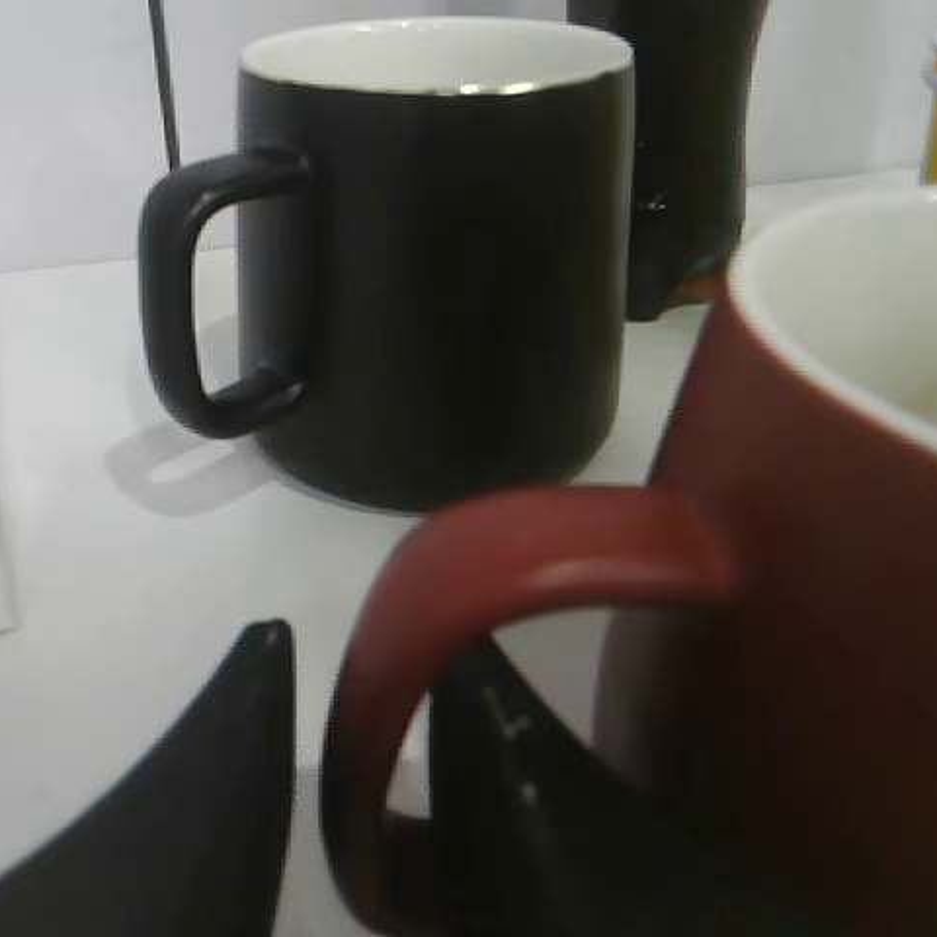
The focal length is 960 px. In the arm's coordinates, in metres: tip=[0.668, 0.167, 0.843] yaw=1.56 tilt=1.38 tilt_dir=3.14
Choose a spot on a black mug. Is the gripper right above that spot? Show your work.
Black mug: at (428, 174)
Spot straight below the gripper: (361, 858)
Gap right in the picture: about 0.012 m
Gap up in the picture: about 0.088 m
Picture right, in the arm's axes = (cos(yaw), sin(yaw)) = (cos(1.56), sin(1.56)) = (0.011, 1.000)
Picture up, in the arm's axes = (-sin(yaw), cos(yaw)) = (-1.000, 0.011)
Move = gap right * picture right + gap up * picture up = 0.012 * (0.011, 1.000) + 0.088 * (-1.000, 0.011) = (-0.088, 0.013) m
Target = tip + move = (0.668, 0.167) + (-0.088, 0.013) = (0.580, 0.180) m
Length of the move = sqrt((-0.088)^2 + 0.013^2) = 0.089 m
Lined up (within 0.02 m)? 0.089 >= 0.02, so no
